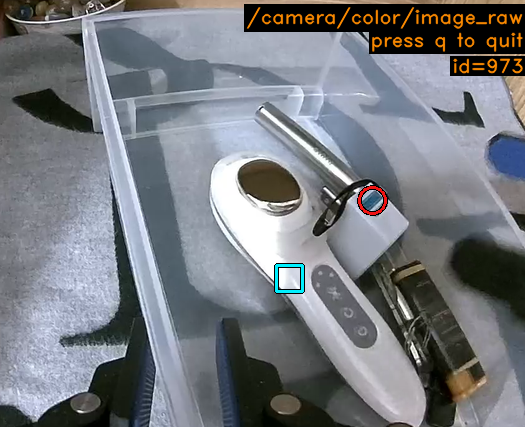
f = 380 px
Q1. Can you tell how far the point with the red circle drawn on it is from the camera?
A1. I'd say 17.3 cm.

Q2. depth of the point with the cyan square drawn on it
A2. Maybe 15.7 cm.

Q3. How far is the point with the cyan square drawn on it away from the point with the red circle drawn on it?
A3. Just about 5.4 cm.

